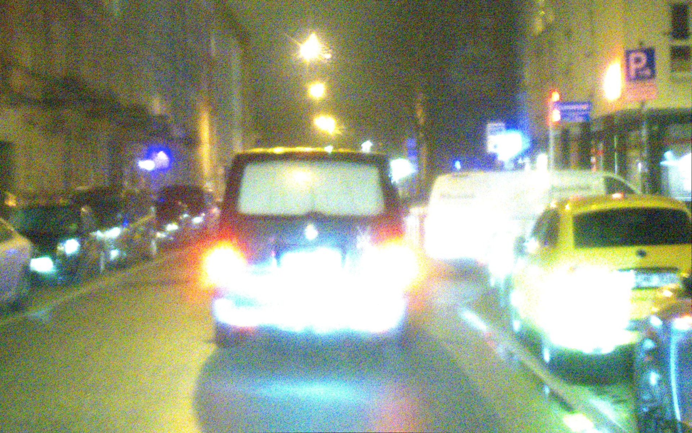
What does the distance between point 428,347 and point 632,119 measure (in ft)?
15.2

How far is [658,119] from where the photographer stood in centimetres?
1498

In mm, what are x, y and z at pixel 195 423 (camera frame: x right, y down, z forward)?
(-987, 1398, 8247)

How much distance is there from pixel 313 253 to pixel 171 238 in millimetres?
25483

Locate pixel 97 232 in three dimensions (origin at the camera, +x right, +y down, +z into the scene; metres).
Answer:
(-4.54, 0.37, 22.73)

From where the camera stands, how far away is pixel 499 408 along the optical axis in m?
9.10

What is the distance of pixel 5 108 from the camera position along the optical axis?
109 ft

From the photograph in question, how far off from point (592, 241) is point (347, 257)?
2.15 m

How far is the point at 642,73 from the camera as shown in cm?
1503

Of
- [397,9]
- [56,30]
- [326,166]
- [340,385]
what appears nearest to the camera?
[340,385]

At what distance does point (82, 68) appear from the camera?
43.3 m

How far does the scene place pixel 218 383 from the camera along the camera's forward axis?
10160 millimetres

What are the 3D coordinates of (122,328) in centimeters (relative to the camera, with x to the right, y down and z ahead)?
(-255, 133, 1424)

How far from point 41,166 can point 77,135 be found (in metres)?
5.36

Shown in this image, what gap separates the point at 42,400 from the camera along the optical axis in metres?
9.07

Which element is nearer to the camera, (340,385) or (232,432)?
(232,432)

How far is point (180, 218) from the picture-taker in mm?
36225

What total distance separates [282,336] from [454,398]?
2.11 m

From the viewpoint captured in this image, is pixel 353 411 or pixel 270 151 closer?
pixel 353 411

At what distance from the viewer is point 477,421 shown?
8.40 metres

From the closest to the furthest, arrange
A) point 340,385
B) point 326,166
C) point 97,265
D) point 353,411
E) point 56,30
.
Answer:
point 353,411
point 340,385
point 326,166
point 97,265
point 56,30

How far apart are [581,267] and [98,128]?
35.8 m
